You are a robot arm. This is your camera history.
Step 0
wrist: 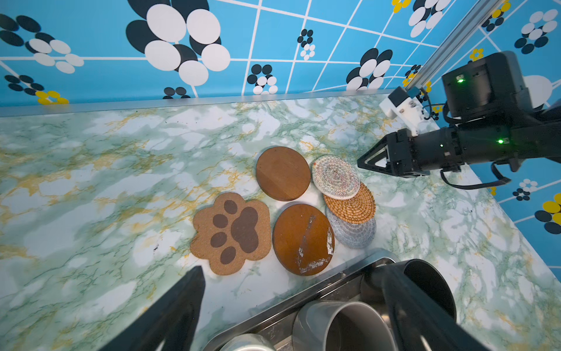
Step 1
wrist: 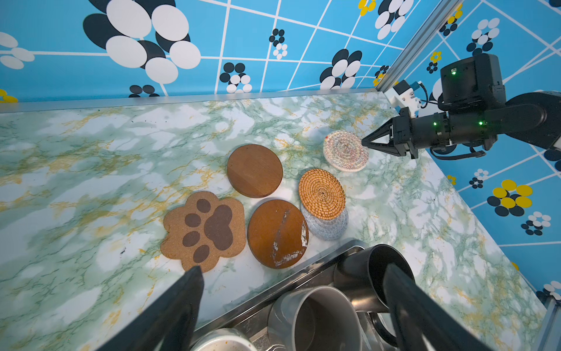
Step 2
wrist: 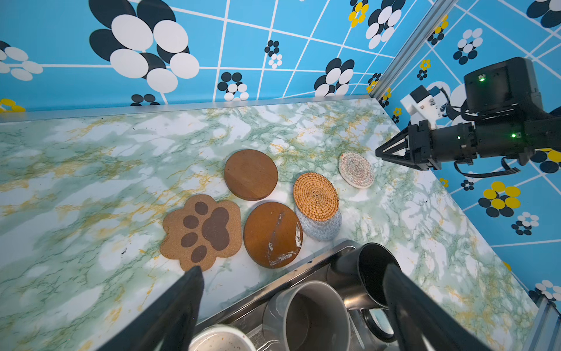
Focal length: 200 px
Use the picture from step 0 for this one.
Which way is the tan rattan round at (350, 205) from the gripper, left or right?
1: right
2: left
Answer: 1
